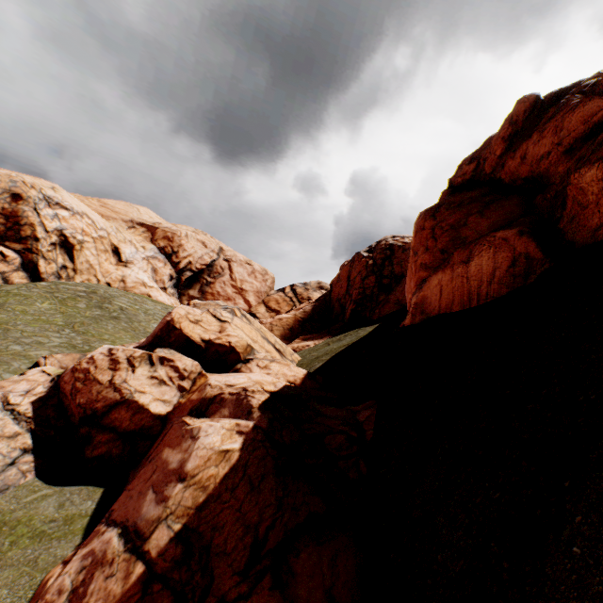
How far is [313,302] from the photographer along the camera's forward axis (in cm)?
3997

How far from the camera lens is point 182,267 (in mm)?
55562

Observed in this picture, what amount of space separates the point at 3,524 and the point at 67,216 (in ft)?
126

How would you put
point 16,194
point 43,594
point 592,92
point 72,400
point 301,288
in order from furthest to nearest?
point 301,288 → point 16,194 → point 72,400 → point 592,92 → point 43,594

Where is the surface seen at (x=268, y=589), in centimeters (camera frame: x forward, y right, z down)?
(589, -63, 562)

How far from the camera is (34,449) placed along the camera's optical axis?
1159 cm

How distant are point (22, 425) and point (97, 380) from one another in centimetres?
295

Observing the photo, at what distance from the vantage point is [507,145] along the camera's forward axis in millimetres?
12828

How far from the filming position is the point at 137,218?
57.3 metres

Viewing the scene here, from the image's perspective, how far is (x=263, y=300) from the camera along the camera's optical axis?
66875 mm

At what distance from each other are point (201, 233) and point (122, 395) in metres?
57.8

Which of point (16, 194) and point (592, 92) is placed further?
point (16, 194)

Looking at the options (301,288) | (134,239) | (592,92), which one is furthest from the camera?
(301,288)

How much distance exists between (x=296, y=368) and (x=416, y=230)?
9.92m

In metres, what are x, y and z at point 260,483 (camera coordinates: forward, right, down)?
(7.56, -1.03, 4.57)

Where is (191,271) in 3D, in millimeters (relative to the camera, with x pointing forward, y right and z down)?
(56938, -20729, -5605)

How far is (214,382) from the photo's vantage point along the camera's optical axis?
12523 mm

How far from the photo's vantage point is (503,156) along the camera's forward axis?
13016 mm

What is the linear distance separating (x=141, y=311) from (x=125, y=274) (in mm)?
15214

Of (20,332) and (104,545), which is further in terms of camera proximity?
(20,332)

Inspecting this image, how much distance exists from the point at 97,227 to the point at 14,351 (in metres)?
28.5

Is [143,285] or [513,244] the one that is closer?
[513,244]

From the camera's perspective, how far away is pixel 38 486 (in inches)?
417
